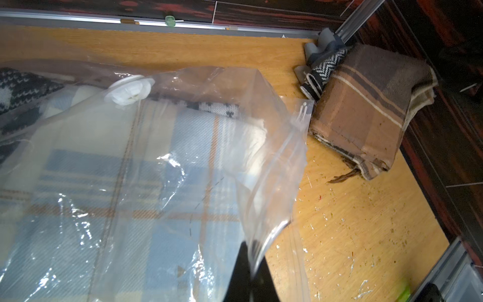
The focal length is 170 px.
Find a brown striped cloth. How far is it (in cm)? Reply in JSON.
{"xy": [379, 86], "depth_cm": 38.5}
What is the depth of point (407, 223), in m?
0.460
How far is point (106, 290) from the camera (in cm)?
16.3
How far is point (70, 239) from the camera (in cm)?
16.4
